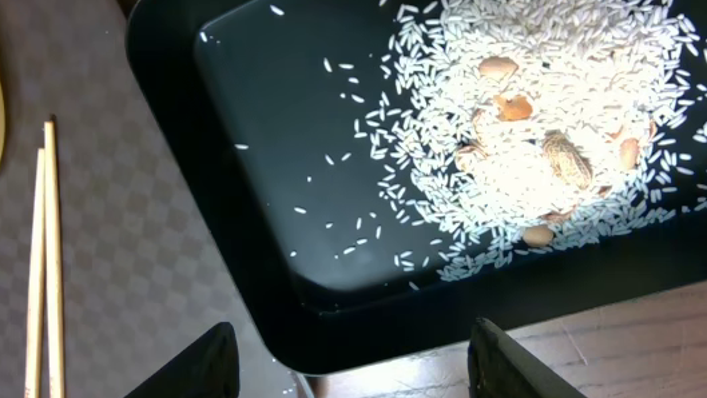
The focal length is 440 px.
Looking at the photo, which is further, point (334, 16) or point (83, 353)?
point (83, 353)

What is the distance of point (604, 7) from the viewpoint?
184 mm

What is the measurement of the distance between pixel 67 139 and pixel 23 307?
0.402ft

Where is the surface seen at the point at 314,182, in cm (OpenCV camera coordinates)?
(-2.0, -0.9, 22.4)

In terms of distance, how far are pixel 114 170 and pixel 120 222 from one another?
1.21 inches

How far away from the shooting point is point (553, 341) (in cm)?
23.3

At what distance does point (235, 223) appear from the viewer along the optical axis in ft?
0.698

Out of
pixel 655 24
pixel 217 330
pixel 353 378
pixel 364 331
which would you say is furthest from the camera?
pixel 353 378

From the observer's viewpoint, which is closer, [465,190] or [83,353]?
[465,190]

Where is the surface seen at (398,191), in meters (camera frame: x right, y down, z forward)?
(0.023, -0.004, 0.219)

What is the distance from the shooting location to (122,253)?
0.252m

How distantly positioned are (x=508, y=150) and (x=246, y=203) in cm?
13.2

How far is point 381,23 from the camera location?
19.9 centimetres

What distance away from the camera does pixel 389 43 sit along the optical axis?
0.201m

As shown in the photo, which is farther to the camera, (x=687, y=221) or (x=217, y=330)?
(x=687, y=221)

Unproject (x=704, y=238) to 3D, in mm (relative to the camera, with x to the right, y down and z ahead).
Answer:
(155, 17, 192)

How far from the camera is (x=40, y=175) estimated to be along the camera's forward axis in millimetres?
245

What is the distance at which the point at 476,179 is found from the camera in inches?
8.28

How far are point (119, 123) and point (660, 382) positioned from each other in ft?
1.051

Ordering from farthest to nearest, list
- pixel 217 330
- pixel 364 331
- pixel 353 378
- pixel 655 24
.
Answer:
pixel 353 378 → pixel 364 331 → pixel 655 24 → pixel 217 330

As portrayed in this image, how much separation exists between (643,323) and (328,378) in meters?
0.173

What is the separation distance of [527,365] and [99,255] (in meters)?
0.258

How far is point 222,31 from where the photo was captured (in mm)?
210
